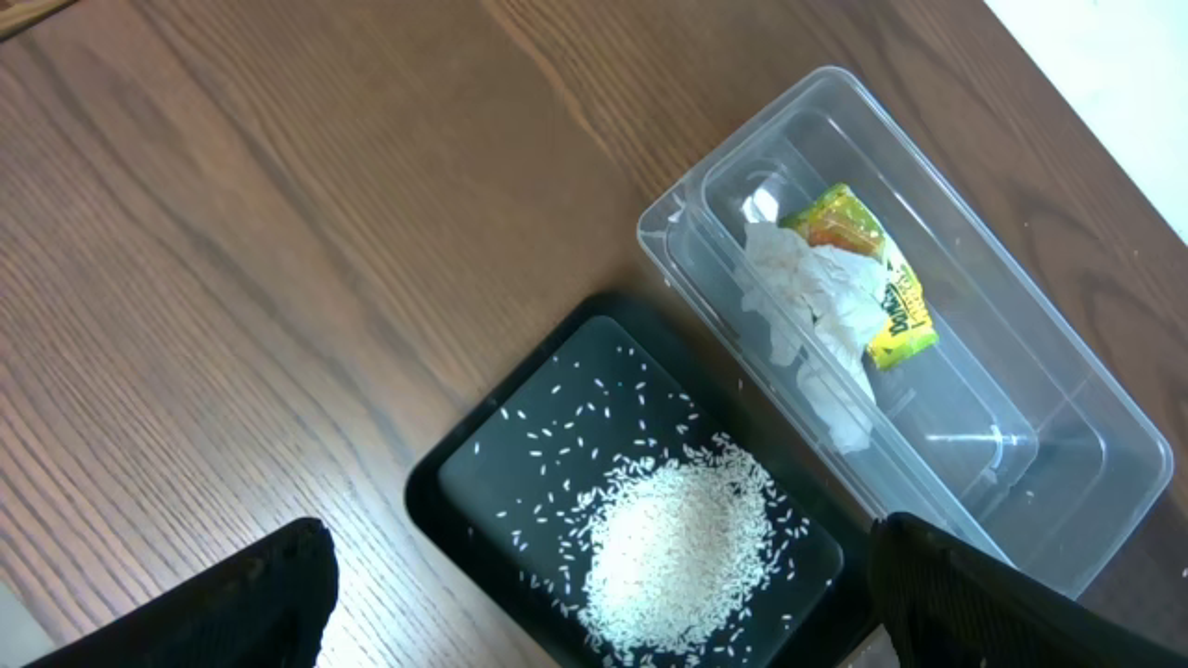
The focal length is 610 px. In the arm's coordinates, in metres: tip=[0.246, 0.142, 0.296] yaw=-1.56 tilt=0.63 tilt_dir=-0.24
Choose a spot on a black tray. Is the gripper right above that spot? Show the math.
Black tray: pixel (476, 472)
Spot straight below the gripper: (511, 455)
Offset right in the image: about -0.022 m
Offset up in the image: about -0.011 m
Image right, in the arm's axes = (cos(yaw), sin(yaw)) = (cos(-1.56), sin(-1.56)) = (0.011, -1.000)
Image up, in the arm's axes = (-sin(yaw), cos(yaw)) = (1.000, 0.011)
Move = offset right * image right + offset up * image up = -0.022 * (0.011, -1.000) + (-0.011) * (1.000, 0.011) = (-0.011, 0.022) m
New position = tip + move = (0.246, 0.142) + (-0.011, 0.022) = (0.235, 0.164) m
Length of the move = sqrt((-0.011)^2 + 0.022^2) = 0.025 m
Lined up (within 0.02 m)? 0.025 >= 0.02, so no
